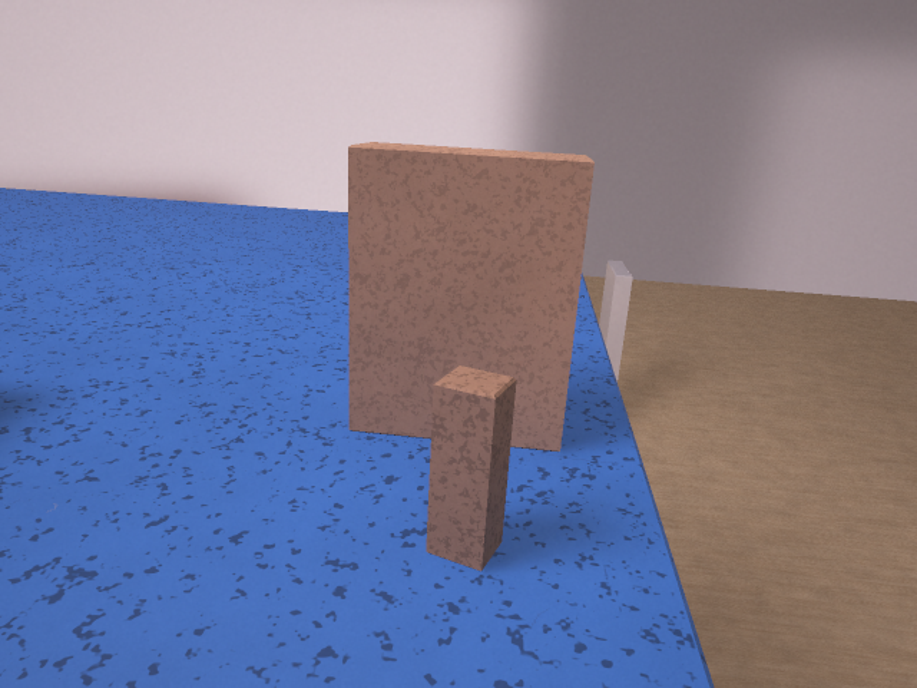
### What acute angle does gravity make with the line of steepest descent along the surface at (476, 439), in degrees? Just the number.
0

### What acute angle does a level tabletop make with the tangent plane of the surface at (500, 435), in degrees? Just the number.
90

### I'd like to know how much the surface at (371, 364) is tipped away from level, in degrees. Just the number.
90

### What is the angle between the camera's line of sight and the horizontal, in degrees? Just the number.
19

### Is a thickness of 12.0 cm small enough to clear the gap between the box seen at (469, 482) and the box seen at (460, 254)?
No.

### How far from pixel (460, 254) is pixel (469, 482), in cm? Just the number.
9.2

